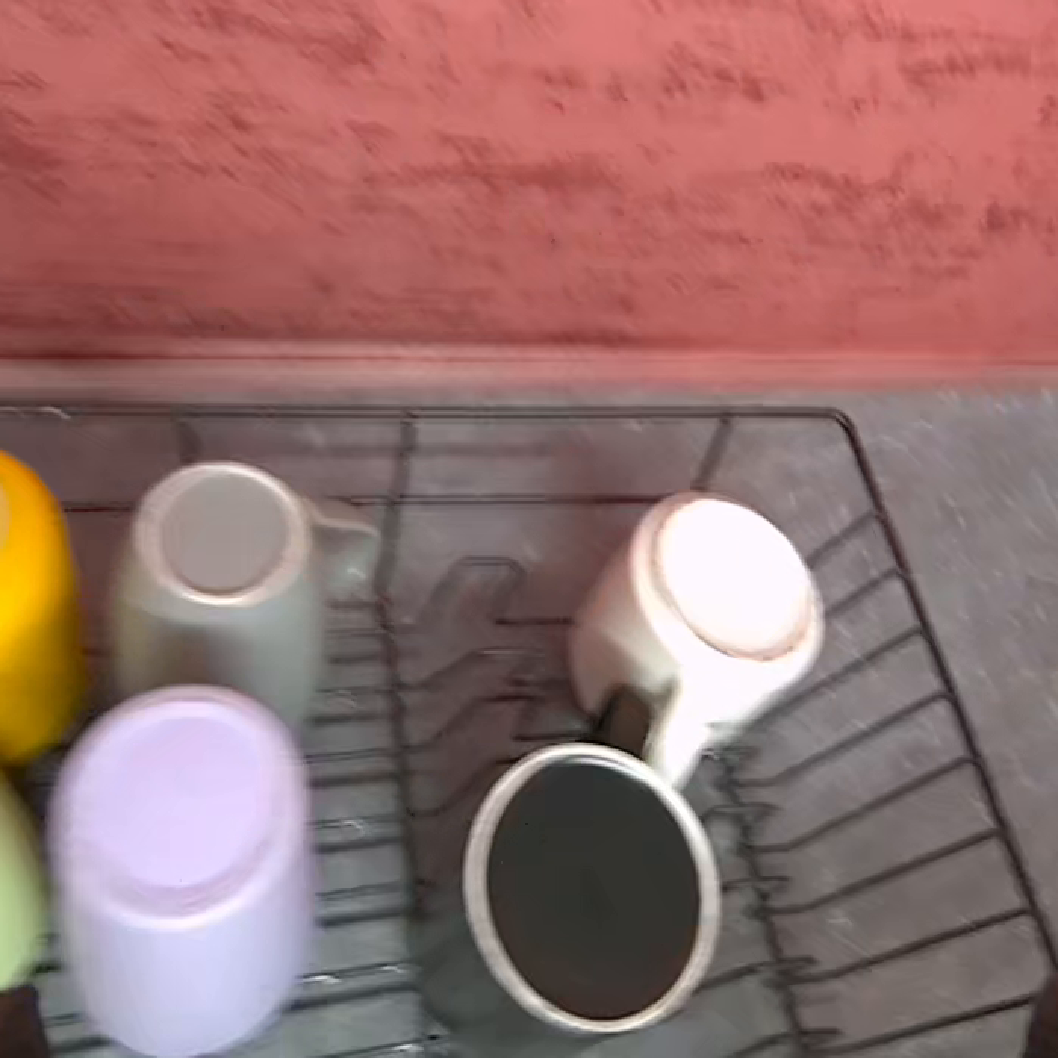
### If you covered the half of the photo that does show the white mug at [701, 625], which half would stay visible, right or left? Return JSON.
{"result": "left"}

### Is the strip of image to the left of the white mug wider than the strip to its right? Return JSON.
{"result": "yes"}

